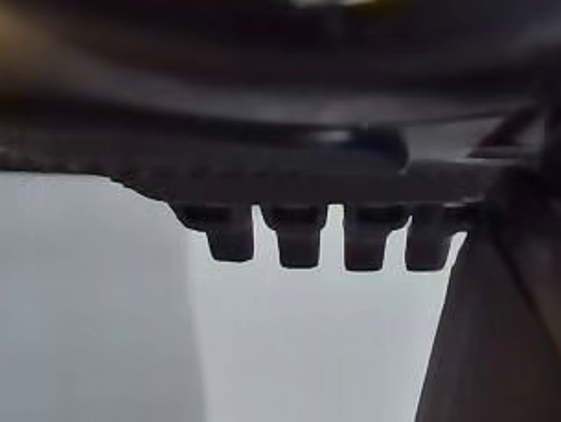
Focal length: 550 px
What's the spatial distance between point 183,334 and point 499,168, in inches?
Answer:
It's about 20.9 in.
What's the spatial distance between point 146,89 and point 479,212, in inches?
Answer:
It's about 1.8 in.
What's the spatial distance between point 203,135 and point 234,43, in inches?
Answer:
It's about 0.4 in.
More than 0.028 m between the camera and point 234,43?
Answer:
yep
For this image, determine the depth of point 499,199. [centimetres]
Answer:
The camera is 6.4 cm from point 499,199.
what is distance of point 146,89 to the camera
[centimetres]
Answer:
About 4.8 cm from the camera.
